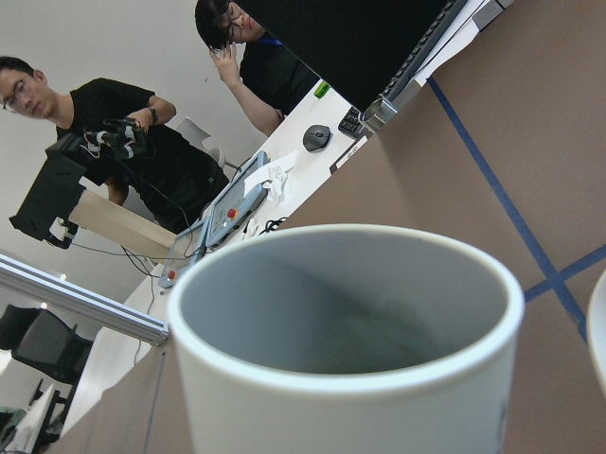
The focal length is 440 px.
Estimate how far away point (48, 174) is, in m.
1.481
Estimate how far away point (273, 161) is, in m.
1.352
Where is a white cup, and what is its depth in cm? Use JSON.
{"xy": [342, 338], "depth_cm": 15.1}
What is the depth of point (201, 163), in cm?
194.8
